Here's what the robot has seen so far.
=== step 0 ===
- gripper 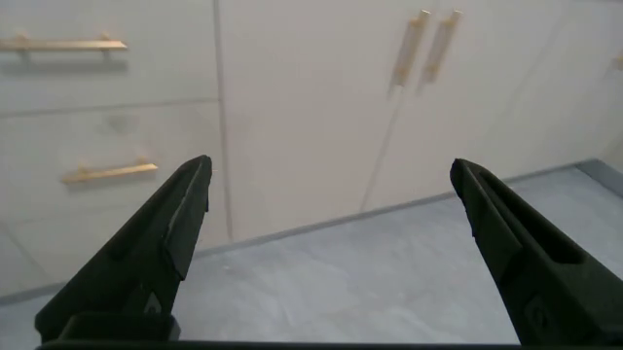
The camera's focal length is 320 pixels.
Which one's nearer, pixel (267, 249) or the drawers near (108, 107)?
The drawers near (108, 107)

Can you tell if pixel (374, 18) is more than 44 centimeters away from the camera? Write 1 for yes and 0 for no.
1

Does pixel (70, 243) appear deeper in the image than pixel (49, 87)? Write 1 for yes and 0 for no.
1

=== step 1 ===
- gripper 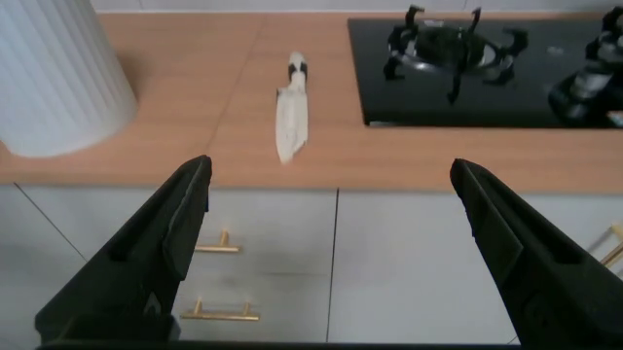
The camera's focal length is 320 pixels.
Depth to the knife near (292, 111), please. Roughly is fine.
About 37 centimeters

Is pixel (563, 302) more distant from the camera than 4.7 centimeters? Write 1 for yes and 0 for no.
1

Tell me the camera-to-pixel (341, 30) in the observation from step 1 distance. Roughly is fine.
About 57 centimeters

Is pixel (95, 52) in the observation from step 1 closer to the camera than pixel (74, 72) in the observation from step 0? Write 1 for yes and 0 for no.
1

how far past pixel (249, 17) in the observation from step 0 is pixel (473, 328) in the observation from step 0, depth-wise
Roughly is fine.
About 48 centimeters

